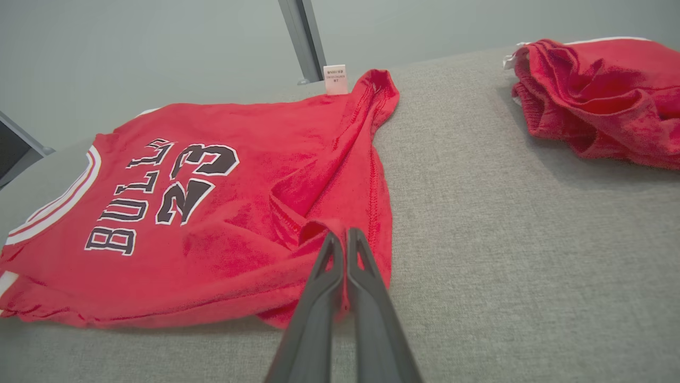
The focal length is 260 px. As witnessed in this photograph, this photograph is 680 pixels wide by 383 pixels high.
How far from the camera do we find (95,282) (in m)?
0.209

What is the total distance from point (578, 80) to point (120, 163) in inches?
17.24

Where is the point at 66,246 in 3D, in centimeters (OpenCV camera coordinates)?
(-26.3, 3.3, 24.7)

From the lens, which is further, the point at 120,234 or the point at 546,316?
the point at 120,234

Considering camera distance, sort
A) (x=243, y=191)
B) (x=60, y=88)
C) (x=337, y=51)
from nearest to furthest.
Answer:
(x=243, y=191)
(x=337, y=51)
(x=60, y=88)

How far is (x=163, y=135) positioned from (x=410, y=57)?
1.883 ft

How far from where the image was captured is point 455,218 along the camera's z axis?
175 millimetres

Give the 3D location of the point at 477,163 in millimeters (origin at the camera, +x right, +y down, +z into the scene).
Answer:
(109, -38, 200)

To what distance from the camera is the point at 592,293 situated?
0.435ft

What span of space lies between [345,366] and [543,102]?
0.767 feet

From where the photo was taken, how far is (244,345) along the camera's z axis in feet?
0.519

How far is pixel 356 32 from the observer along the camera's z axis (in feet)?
1.952

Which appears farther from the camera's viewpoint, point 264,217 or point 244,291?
point 264,217

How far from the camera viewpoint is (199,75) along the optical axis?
2.274 feet

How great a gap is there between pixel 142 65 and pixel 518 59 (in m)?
0.851

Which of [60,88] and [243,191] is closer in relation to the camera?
[243,191]

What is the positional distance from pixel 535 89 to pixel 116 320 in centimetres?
35.6

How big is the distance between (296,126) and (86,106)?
2.969 feet

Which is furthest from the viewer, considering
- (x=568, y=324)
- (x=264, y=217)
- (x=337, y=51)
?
(x=337, y=51)

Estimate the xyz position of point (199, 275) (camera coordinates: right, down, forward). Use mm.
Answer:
(-97, 44, 184)

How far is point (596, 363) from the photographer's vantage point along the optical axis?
0.379 feet

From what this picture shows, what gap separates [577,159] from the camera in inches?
7.25

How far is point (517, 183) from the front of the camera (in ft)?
0.597
